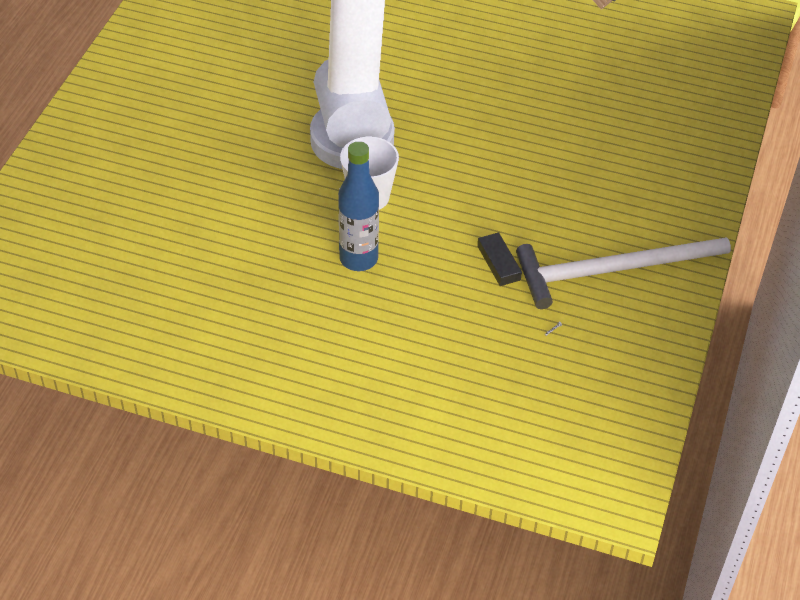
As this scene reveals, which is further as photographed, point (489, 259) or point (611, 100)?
point (611, 100)

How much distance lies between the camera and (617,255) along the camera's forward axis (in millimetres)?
2272

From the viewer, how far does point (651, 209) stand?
7.772 feet

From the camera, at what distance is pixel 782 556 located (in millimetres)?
2926

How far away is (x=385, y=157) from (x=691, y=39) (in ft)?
2.151

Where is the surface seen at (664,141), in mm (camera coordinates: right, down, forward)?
(438, -262, 2469)

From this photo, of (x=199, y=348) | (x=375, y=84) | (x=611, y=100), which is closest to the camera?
(x=199, y=348)

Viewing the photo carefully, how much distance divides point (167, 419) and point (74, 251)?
345 mm

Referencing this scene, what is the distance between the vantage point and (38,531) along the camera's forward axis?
2930 mm

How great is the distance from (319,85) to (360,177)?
0.300 meters

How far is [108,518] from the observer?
2.952 meters

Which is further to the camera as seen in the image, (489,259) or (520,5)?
(520,5)

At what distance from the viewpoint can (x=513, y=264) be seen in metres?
2.261

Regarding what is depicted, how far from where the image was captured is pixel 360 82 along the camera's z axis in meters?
2.304

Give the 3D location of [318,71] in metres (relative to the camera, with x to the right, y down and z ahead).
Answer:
(-0.131, -0.366, 2.390)

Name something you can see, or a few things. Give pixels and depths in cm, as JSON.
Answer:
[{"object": "bottle", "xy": [358, 212], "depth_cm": 217.3}, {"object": "box", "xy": [499, 259], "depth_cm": 226.6}]

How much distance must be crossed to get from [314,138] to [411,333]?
16.02 inches

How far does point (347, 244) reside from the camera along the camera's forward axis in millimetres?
2234
